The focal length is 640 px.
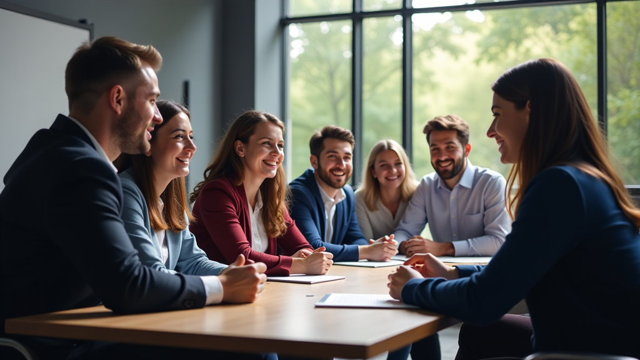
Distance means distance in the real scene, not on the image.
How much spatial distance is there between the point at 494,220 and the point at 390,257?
0.86 metres

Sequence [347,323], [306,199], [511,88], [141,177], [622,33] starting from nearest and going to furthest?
[347,323] → [511,88] → [141,177] → [306,199] → [622,33]

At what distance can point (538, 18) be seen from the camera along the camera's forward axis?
534cm

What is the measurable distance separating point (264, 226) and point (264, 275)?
3.68ft

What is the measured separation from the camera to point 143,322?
1.47m

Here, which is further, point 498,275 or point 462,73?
point 462,73

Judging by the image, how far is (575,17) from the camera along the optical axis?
5.22 metres

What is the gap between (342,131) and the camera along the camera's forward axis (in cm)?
393

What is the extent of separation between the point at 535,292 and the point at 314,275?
41.8 inches

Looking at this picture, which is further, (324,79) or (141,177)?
(324,79)

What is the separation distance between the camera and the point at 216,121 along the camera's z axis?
574cm

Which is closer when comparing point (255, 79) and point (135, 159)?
point (135, 159)

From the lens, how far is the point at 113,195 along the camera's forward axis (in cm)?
153

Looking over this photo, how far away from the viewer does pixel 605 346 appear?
4.88ft

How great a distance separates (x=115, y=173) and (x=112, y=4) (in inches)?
131

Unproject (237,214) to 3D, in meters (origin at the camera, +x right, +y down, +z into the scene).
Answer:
(-0.36, 0.15, 2.79)

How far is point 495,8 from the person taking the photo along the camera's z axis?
5418 millimetres

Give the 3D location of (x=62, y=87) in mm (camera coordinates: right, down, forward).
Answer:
(-1601, -573, 3961)

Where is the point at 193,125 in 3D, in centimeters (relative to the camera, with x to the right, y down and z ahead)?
(-107, -46, 539)

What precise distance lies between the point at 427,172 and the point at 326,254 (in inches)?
127

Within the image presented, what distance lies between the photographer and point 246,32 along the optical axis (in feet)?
18.9

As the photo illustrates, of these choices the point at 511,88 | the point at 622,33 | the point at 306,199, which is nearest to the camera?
the point at 511,88

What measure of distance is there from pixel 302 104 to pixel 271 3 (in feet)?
3.20
